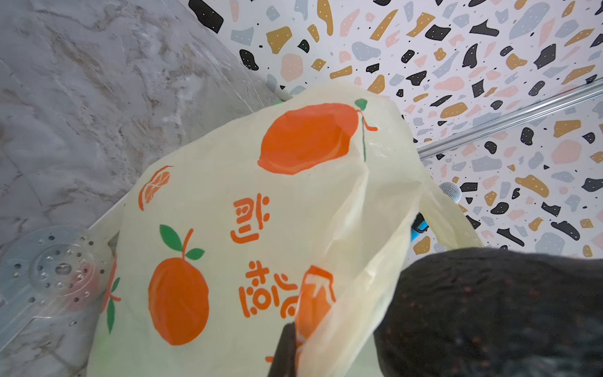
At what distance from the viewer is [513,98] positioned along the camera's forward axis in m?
0.64

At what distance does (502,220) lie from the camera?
26.03 inches

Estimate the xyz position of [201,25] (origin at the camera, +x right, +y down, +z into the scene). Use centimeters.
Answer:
(-16.7, -25.3, 41.4)

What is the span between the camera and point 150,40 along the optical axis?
323mm

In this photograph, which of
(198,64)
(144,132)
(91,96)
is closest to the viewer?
(91,96)

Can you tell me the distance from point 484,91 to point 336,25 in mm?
431

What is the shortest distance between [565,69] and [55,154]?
93.2 cm

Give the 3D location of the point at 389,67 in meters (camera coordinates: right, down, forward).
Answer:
(0.194, -0.246, 0.542)

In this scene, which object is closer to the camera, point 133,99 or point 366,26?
point 133,99

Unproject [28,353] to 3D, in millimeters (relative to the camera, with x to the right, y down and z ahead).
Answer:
(-197, 111, 163)

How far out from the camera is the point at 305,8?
1.410 feet

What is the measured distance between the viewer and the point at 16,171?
188 mm

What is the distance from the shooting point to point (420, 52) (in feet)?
1.69

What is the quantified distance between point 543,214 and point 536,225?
2.9 centimetres

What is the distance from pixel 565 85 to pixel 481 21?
1.174 feet

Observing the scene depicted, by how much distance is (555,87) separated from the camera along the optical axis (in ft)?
2.03

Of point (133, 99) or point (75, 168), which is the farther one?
point (133, 99)

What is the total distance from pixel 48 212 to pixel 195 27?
0.33m

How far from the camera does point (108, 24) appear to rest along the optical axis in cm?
28.4

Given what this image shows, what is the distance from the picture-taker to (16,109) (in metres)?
0.20

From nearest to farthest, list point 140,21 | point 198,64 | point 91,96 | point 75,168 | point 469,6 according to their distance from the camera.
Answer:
point 75,168 → point 91,96 → point 140,21 → point 198,64 → point 469,6

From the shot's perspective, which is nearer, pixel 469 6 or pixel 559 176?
pixel 469 6

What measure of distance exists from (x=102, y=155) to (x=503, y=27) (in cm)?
68.8
